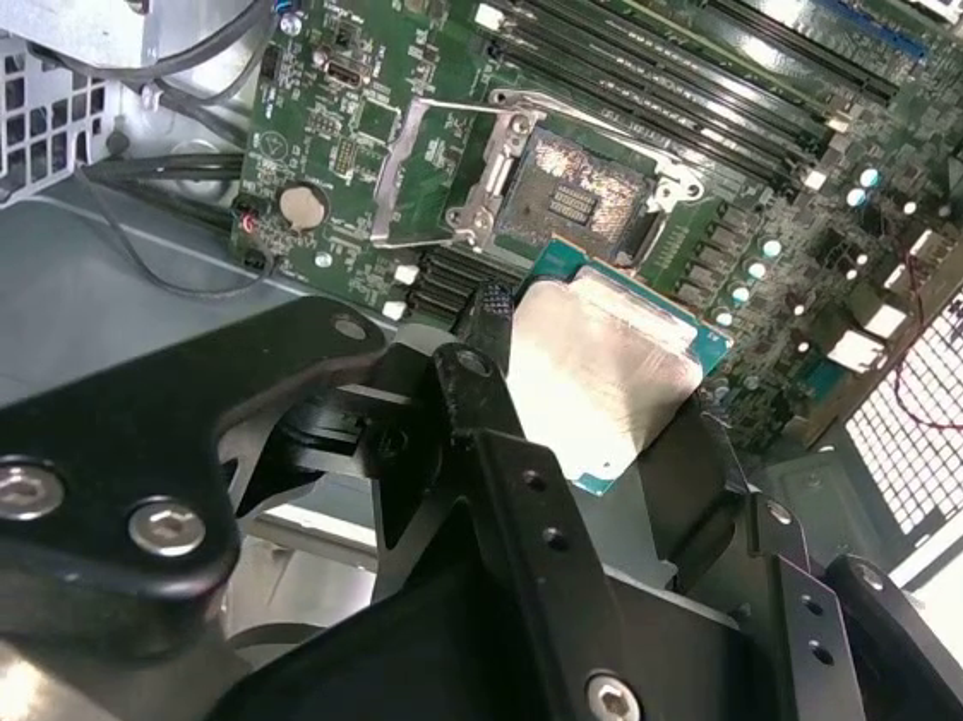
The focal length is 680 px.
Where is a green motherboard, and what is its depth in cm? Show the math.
Pixel: (747, 154)
Endpoints: (298, 32), (901, 254)
Span in pixels = √((901 - 298)² + (254 - 32)²) = 643 px
Real span ≈ 27.8 cm
Distance = focal length × real span / span in pixels = 680 × 27.8 / 643 = 29.4 cm
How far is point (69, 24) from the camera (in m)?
0.200
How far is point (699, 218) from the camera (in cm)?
31.3
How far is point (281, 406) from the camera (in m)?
0.086
